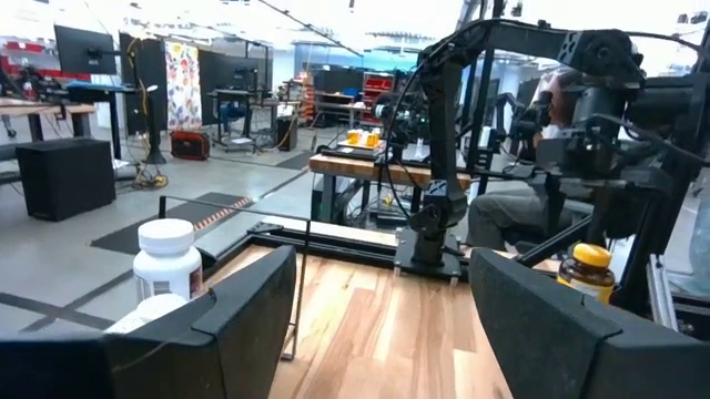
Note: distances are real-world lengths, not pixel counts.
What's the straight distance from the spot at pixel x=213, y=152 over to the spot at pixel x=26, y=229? 2.91 metres.
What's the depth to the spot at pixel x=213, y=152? 5.35 metres.
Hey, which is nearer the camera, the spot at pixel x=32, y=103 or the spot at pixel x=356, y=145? The spot at pixel x=356, y=145.
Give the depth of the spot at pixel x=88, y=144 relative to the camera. 2.98 metres.
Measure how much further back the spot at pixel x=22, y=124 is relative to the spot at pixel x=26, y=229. 1.01 metres.
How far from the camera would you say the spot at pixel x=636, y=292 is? 0.61 metres.
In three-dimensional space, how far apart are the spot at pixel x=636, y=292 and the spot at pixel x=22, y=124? 5.01 metres.
